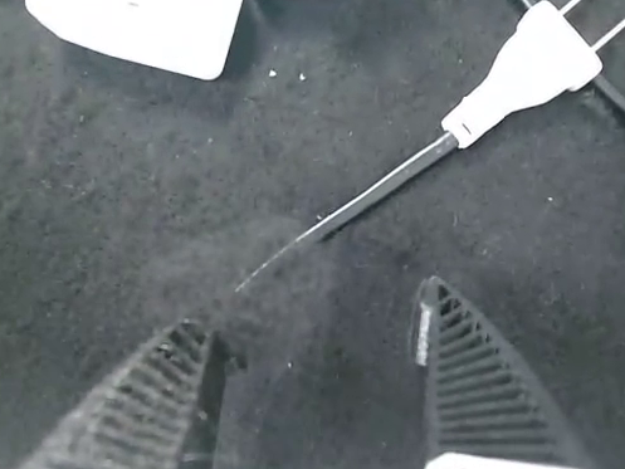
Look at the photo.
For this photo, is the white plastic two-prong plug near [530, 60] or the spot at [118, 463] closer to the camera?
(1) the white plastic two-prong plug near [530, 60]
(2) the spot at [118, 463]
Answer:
2
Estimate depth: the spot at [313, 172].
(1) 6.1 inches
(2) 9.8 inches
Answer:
1
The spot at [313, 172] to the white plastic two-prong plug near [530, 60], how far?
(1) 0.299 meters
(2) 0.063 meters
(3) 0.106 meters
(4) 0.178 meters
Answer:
2
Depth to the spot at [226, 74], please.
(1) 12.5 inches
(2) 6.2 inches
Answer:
2
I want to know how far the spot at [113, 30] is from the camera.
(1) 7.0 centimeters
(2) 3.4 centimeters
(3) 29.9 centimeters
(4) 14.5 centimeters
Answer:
4
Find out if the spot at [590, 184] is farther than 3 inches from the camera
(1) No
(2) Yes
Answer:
2
